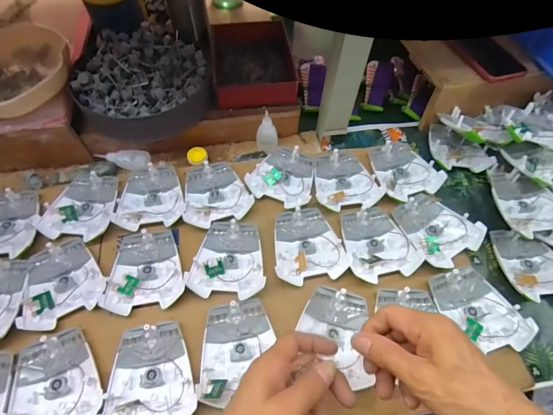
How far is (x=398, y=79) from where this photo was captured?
0.66 metres

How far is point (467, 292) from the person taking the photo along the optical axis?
425 mm

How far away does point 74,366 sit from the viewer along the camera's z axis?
1.243 feet

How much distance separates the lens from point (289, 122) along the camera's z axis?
0.56 m

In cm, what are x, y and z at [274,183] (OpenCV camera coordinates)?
(-0.3, -3.7, 51.0)

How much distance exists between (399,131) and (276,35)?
279 millimetres

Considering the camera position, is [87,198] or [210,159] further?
[210,159]

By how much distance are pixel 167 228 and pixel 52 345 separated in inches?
7.44

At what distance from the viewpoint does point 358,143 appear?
0.58 meters

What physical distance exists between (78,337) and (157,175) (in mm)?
244

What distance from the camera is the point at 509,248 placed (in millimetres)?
476

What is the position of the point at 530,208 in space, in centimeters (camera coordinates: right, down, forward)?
(37.0, 0.1, 47.6)

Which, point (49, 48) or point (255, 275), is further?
point (49, 48)

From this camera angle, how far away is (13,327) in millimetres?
382

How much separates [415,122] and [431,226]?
235 millimetres

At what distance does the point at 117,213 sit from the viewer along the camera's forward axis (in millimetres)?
467

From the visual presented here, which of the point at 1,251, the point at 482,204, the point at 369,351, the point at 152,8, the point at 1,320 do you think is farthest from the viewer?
the point at 152,8

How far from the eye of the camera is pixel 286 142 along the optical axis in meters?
0.58

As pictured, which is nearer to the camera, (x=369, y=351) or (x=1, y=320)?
(x=369, y=351)

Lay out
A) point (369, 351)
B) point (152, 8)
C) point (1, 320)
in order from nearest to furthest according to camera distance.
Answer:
point (369, 351) < point (1, 320) < point (152, 8)

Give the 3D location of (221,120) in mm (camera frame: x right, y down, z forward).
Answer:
(-89, -141, 532)

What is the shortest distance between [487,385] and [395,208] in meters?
0.29

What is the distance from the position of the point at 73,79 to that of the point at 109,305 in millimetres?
338
